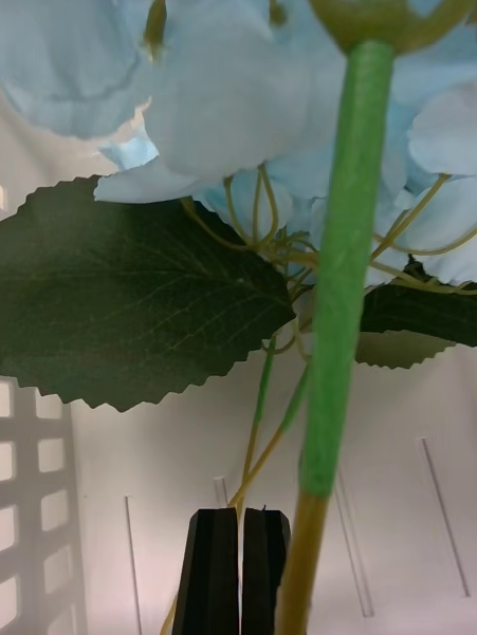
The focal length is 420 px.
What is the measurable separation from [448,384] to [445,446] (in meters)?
0.033

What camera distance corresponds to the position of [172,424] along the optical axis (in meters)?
0.225

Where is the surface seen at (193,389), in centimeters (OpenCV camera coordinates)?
(-2.5, 4.0, 22.9)

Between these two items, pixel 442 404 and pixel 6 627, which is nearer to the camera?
pixel 6 627

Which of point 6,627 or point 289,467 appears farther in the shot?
point 289,467

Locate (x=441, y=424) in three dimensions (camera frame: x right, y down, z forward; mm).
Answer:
(108, 57, 218)

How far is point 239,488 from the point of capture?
21.4 centimetres

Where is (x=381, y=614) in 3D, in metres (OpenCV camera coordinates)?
(0.068, 0.142, 0.196)

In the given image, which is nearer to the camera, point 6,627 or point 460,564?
point 6,627

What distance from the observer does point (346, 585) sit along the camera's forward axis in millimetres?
200

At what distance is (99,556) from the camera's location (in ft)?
0.678

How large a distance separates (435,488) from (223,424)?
4.46 inches

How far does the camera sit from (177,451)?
221 mm

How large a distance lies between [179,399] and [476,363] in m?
0.165

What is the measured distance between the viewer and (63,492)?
210 millimetres

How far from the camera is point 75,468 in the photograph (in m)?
0.219

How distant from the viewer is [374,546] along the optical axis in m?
0.204

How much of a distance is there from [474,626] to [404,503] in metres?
0.059

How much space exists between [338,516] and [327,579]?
0.030 meters

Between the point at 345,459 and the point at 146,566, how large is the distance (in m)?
0.114

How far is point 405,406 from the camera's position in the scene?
22.2 centimetres
